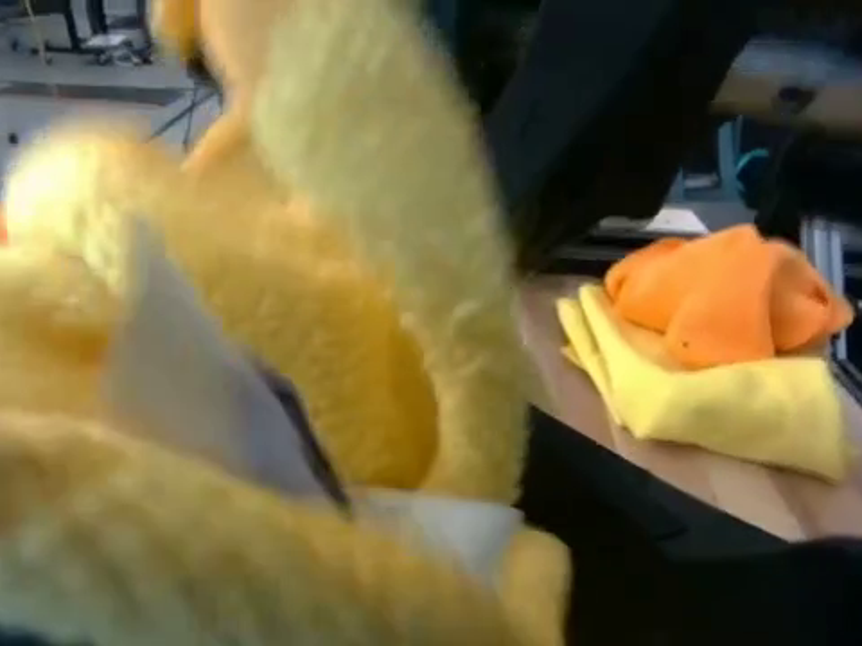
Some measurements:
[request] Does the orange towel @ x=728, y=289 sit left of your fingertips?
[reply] no
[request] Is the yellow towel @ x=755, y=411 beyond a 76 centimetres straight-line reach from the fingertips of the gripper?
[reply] no
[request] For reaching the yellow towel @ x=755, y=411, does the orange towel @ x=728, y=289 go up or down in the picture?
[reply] down
